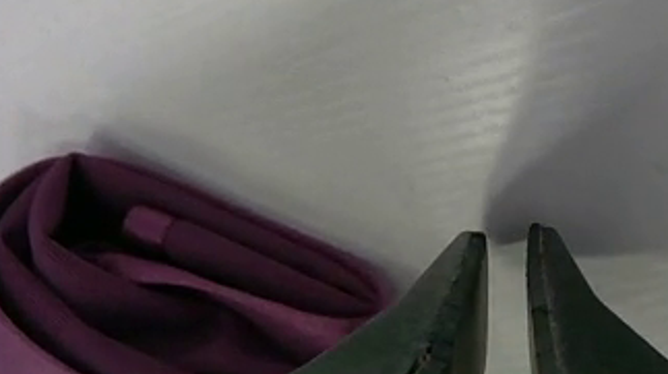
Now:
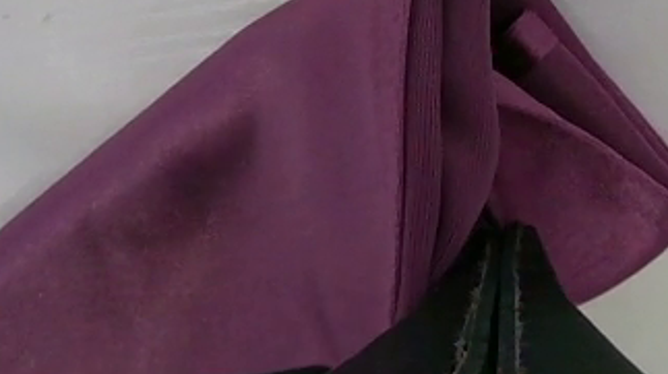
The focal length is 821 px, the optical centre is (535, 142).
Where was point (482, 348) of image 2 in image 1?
on the gripper
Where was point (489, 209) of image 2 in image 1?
moved
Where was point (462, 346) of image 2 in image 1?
on the gripper
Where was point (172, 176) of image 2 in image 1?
out of view
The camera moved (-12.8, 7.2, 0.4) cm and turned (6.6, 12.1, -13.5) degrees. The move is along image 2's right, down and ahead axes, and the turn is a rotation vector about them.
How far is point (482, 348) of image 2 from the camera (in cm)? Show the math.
Match in image 1: it moves with the camera, so can't triangulate
Depth by eye ≈ 9.2 cm
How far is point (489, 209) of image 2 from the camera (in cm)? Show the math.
Match in image 1: it moved, so can't triangulate
Depth by eye ≈ 15.2 cm
